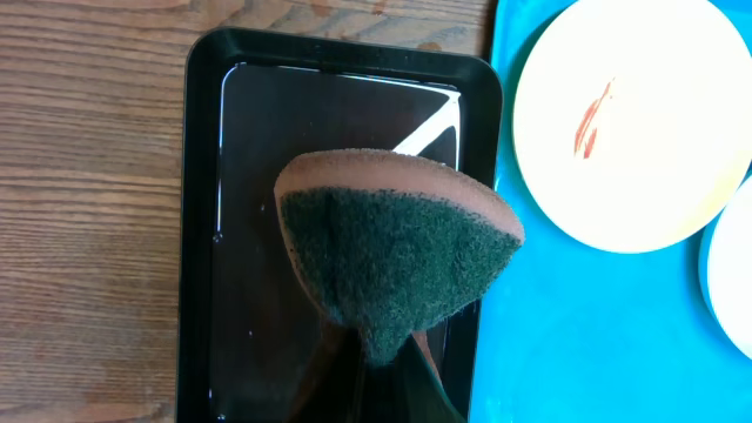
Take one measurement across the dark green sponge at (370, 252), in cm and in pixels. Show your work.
True size ≈ 3.4 cm
Edge pixels: (312, 295), (444, 199)
Size in the image = √((444 - 312)² + (295 - 199)²) = 163 px
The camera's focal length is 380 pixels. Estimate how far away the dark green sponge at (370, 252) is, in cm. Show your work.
Distance from the camera = focal length · true size / size in the image = 380 · 3.4 / 163 = 7.9 cm
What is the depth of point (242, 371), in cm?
27.4
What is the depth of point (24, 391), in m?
0.259
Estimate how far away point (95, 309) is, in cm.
25.9
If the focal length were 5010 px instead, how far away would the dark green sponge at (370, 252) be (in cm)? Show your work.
Distance from the camera = focal length · true size / size in the image = 5010 · 3.4 / 163 = 104.5 cm
